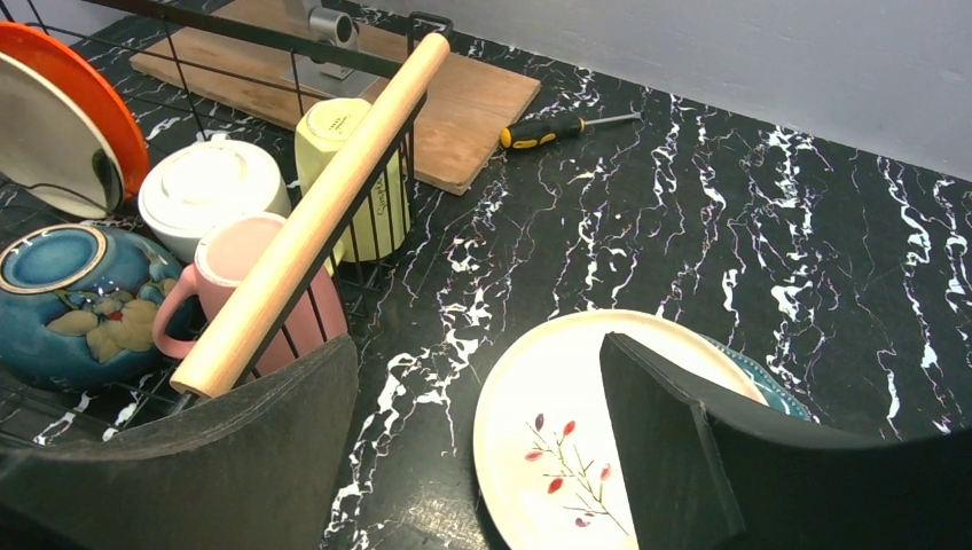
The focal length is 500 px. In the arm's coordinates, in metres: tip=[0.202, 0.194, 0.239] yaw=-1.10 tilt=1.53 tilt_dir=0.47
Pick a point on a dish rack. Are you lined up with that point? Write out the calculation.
Dish rack: at (45, 418)
Spot straight below the gripper: (460, 518)
Offset right in the image ≈ -0.290 m
Offset up in the image ≈ 0.061 m
Image right, in the arm's axes = (cos(yaw), sin(yaw)) = (cos(-1.10), sin(-1.10)) = (0.454, -0.891)
Image up, in the arm's axes = (-sin(yaw), cos(yaw)) = (0.891, 0.454)
Move = offset right × image right + offset up × image up = -0.290 × (0.454, -0.891) + 0.061 × (0.891, 0.454) = (-0.077, 0.286) m
New position = tip + move = (0.202, 0.194) + (-0.077, 0.286) = (0.125, 0.480) m
Distance to move = √((-0.077)² + 0.286²) = 0.296 m
Lined up (within 0.02 m)? 0.296 ≥ 0.02, so no
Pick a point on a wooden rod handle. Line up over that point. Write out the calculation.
Wooden rod handle: at (208, 372)
Spot straight below the gripper: (460, 518)
Offset right in the image ≈ -0.090 m
Offset up in the image ≈ 0.001 m
Image right, in the arm's axes = (cos(yaw), sin(yaw)) = (cos(-1.10), sin(-1.10)) = (0.454, -0.891)
Image up, in the arm's axes = (-sin(yaw), cos(yaw)) = (0.891, 0.454)
Move = offset right × image right + offset up × image up = -0.090 × (0.454, -0.891) + 0.001 × (0.891, 0.454) = (-0.040, 0.081) m
New position = tip + move = (0.202, 0.194) + (-0.040, 0.081) = (0.162, 0.275) m
Distance to move = √((-0.040)² + 0.081²) = 0.090 m
Lined up to begin with (within 0.02 m)? 0.090 ≥ 0.02, so no
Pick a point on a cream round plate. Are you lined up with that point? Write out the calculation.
Cream round plate: at (548, 469)
Spot straight below the gripper: (460, 518)
Offset right in the image ≈ 0.056 m
Offset up in the image ≈ 0.023 m
Image right, in the arm's axes = (cos(yaw), sin(yaw)) = (cos(-1.10), sin(-1.10)) = (0.454, -0.891)
Image up, in the arm's axes = (-sin(yaw), cos(yaw)) = (0.891, 0.454)
Move = offset right × image right + offset up × image up = 0.056 × (0.454, -0.891) + 0.023 × (0.891, 0.454) = (0.046, -0.039) m
New position = tip + move = (0.202, 0.194) + (0.046, -0.039) = (0.248, 0.155) m
Distance to move = √(0.046² + (-0.039)²) = 0.060 m
Lined up (within 0.02 m)? 0.060 ≥ 0.02, so no
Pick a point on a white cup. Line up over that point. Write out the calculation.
White cup: at (213, 182)
Spot straight below the gripper: (460, 518)
Offset right in the image ≈ -0.198 m
Offset up in the image ≈ 0.220 m
Image right, in the arm's axes = (cos(yaw), sin(yaw)) = (cos(-1.10), sin(-1.10)) = (0.454, -0.891)
Image up, in the arm's axes = (-sin(yaw), cos(yaw)) = (0.891, 0.454)
Move = offset right × image right + offset up × image up = -0.198 × (0.454, -0.891) + 0.220 × (0.891, 0.454) = (0.106, 0.276) m
New position = tip + move = (0.202, 0.194) + (0.106, 0.276) = (0.308, 0.470) m
Distance to move = √(0.106² + 0.276²) = 0.296 m
Lined up to begin with (within 0.02 m)? 0.296 ≥ 0.02, so no
